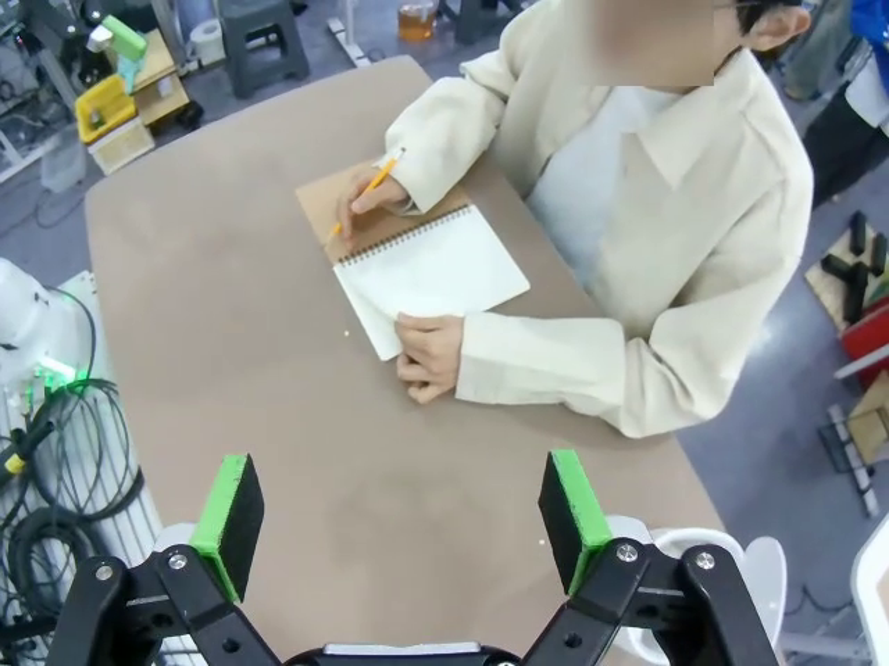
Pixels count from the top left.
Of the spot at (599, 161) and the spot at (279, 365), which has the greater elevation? The spot at (599, 161) is higher.
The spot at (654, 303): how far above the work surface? Its height is 0.072 meters.
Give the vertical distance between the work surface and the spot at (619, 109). It's 0.192 meters up.
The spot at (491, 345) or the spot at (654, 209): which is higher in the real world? The spot at (654, 209) is higher.
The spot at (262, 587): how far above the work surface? Its height is 0.000 meters.
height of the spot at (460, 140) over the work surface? It's 0.055 meters up.
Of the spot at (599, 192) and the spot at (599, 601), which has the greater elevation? It's the spot at (599, 601).
